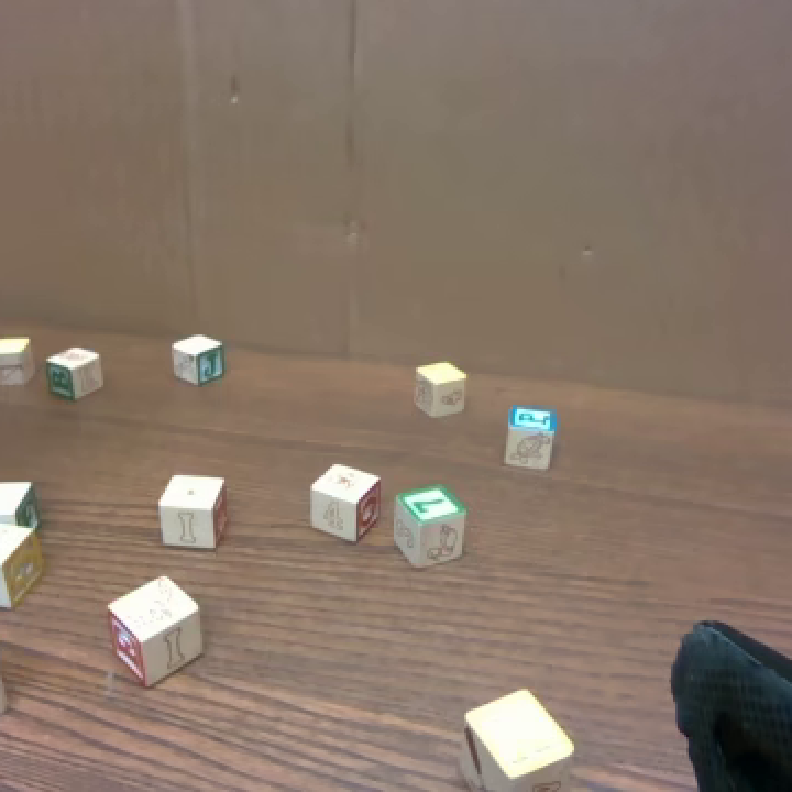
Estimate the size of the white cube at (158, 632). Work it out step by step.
Actual size ≈ 4.0 cm
Edge pixels: (135, 589), (178, 669)
Size in pixels = √((178 - 135)² + (669 - 589)²) = 91 px
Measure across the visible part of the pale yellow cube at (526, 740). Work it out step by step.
Actual size ≈ 3.7 cm
Edge pixels: (465, 740), (568, 740)
Size in pixels = 568 - 465 = 103 px
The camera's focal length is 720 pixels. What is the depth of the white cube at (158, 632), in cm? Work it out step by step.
Distance = focal length · actual size / size in pixels = 720 · 4.0 / 91 = 31.6 cm
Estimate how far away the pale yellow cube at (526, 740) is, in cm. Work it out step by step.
Distance = focal length · actual size / size in pixels = 720 · 3.7 / 103 = 25.9 cm
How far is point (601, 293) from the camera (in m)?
0.57
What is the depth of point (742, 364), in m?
0.56
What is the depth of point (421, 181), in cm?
56.7
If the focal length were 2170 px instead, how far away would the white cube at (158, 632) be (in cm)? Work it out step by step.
Distance = focal length · actual size / size in pixels = 2170 · 4.0 / 91 = 95.4 cm
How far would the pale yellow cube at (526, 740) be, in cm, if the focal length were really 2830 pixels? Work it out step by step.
Distance = focal length · actual size / size in pixels = 2830 · 3.7 / 103 = 101.7 cm
